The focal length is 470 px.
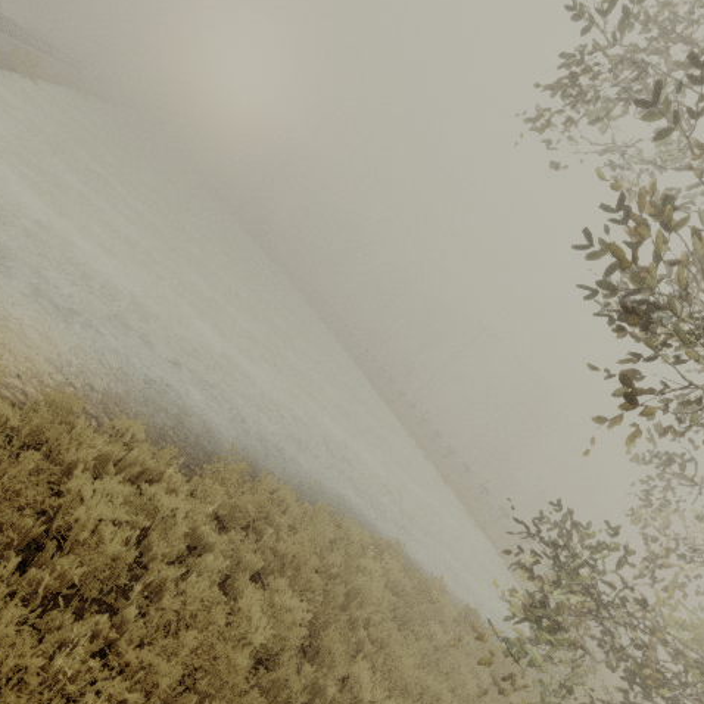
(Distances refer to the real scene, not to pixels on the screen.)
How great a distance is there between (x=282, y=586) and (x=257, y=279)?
31.5 metres

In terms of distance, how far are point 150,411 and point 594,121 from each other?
24.8 ft

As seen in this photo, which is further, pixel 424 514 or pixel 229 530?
pixel 424 514

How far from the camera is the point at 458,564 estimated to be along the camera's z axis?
15.4 m

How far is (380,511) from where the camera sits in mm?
13215

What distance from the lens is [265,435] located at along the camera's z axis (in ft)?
36.4

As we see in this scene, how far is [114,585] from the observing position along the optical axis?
4579 mm

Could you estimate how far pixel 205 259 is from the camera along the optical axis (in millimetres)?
25603

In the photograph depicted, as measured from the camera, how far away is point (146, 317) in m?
11.6

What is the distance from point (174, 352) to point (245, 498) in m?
5.28

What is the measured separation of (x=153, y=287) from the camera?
14.2m

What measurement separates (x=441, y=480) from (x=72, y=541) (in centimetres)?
2372

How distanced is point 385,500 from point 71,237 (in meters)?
11.2

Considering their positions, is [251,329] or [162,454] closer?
[162,454]

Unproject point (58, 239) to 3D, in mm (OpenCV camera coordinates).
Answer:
(-6779, -2601, 11385)

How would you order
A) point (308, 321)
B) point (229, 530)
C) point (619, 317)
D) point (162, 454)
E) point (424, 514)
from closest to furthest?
point (619, 317)
point (162, 454)
point (229, 530)
point (424, 514)
point (308, 321)

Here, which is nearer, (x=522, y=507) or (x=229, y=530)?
(x=229, y=530)

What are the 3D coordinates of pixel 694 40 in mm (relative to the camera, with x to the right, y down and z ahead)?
(4424, -4015, 5851)

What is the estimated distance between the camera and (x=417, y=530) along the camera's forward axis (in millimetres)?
14696

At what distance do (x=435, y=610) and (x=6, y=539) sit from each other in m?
8.74

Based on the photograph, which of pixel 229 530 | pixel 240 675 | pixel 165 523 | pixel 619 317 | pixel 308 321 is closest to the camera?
pixel 619 317

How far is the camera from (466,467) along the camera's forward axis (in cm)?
3060
